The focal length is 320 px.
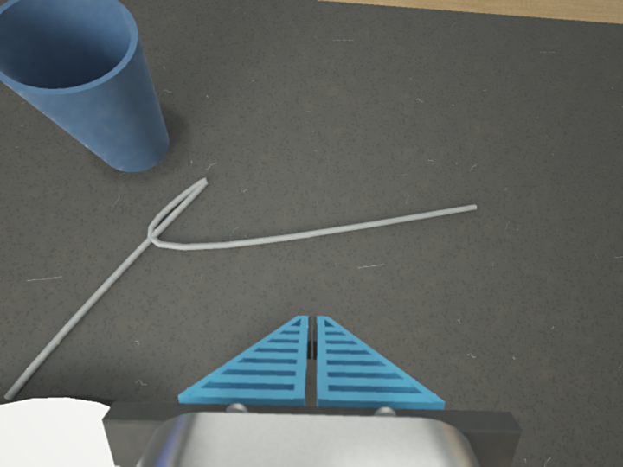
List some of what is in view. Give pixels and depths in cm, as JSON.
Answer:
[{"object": "cup", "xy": [79, 58], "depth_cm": 18.7}]

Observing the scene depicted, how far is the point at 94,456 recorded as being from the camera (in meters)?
0.163

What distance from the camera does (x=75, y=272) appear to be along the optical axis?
0.199 metres

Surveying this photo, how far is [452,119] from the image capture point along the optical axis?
274mm

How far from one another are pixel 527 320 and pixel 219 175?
24.2cm

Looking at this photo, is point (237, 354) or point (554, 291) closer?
point (237, 354)

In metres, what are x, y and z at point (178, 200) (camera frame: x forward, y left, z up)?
(0.218, 0.090, 0.023)

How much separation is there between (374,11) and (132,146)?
25.5 cm

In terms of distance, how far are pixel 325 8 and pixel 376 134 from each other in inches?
5.51

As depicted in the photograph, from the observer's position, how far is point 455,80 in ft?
0.947

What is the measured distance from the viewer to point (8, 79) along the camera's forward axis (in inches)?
5.47

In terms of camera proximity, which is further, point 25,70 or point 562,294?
point 562,294

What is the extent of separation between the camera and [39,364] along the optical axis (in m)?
0.179

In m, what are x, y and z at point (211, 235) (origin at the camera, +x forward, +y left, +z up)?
(0.217, 0.068, -0.001)

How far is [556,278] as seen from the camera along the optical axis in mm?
239

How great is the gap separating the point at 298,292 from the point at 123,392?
0.115 meters

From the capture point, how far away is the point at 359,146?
254 mm

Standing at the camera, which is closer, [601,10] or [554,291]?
[554,291]
